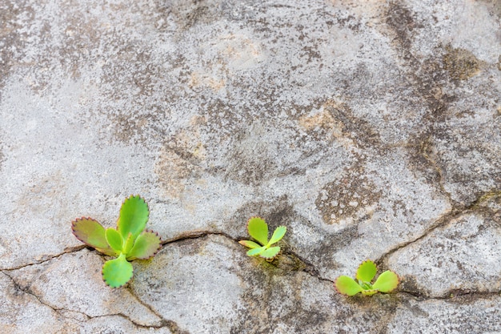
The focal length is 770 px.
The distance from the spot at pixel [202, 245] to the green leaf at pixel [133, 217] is 0.069 m.
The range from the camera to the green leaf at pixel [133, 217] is 0.682 m.
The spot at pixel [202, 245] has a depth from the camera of 0.704 m.
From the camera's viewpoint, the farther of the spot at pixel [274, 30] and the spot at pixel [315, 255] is the spot at pixel [274, 30].
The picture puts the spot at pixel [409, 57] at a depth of 0.794 m.
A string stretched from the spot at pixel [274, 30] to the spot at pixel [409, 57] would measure 0.148 m.
